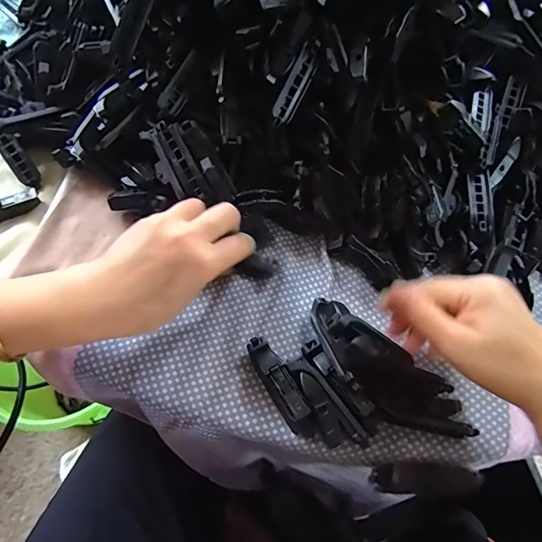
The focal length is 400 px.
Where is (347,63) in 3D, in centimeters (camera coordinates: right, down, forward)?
(6.2, -16.6, 31.8)

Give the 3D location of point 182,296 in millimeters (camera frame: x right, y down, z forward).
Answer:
(-57, 17, 257)

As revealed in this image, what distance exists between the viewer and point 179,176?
1.057 ft

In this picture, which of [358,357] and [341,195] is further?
[341,195]

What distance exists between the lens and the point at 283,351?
30.1 cm

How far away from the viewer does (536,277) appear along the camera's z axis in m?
0.347

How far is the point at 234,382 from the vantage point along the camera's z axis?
28.7 cm

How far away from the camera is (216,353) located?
298 mm

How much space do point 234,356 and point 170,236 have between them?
103 mm

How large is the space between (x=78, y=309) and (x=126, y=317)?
0.091ft

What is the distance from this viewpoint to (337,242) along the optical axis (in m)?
0.339

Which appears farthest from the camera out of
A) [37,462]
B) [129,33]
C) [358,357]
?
[37,462]

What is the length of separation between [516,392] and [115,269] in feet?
0.806

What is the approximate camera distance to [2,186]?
35.9cm

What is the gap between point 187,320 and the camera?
1.009 feet

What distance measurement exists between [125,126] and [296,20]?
0.163 meters

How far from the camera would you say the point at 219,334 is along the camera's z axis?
11.98 inches

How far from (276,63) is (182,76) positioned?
0.253ft

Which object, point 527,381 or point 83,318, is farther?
point 83,318

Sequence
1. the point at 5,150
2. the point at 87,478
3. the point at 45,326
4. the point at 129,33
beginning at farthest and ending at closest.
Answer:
the point at 87,478
the point at 5,150
the point at 129,33
the point at 45,326

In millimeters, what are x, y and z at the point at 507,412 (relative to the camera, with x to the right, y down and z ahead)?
(173, 103, 291)

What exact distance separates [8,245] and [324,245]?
0.865ft
